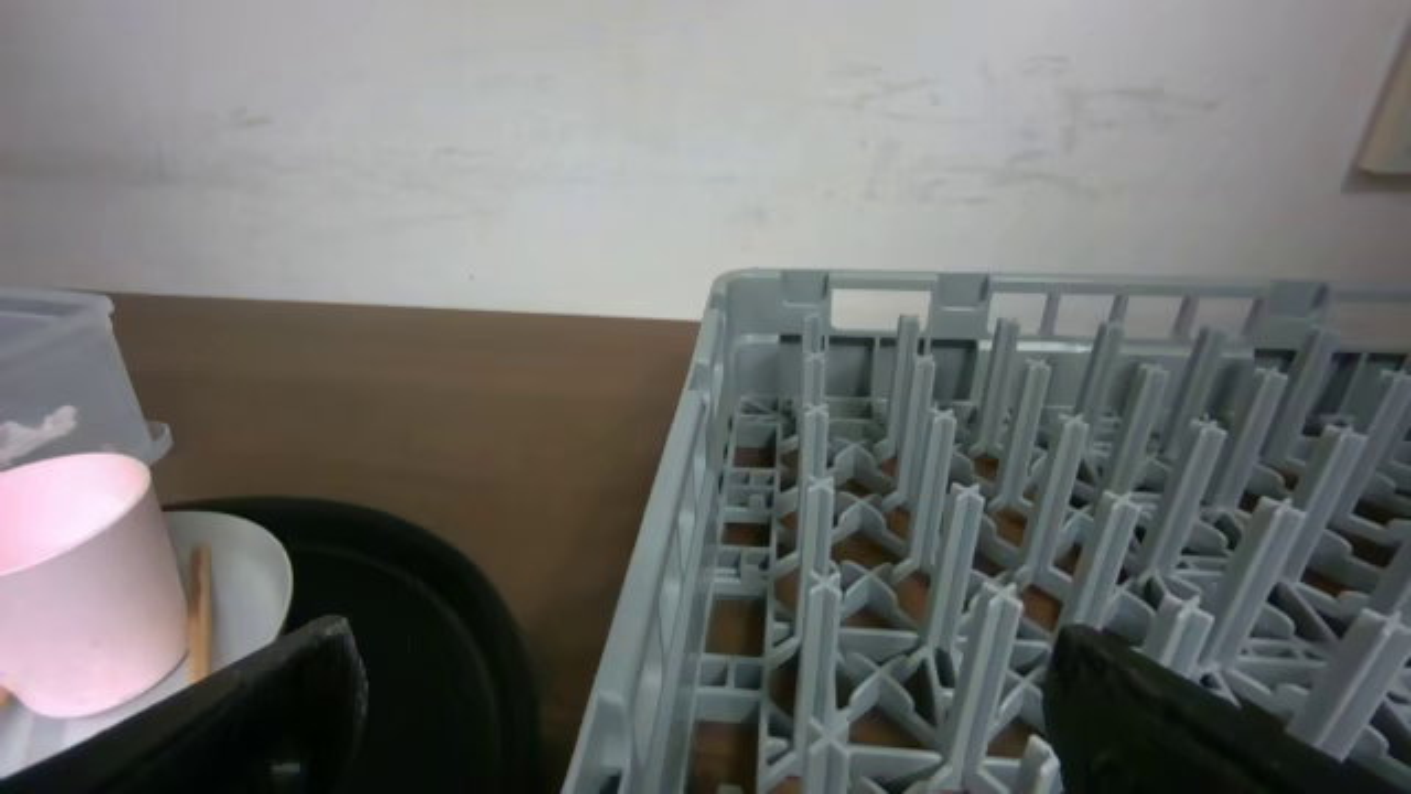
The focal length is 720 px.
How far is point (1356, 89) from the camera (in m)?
0.493
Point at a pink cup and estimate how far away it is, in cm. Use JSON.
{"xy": [91, 583], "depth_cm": 25.2}
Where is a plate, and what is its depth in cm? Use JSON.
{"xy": [252, 574], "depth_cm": 34.5}
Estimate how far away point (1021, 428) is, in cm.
39.0
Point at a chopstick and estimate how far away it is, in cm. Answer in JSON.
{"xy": [199, 609], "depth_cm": 31.7}
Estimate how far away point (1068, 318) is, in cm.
49.1
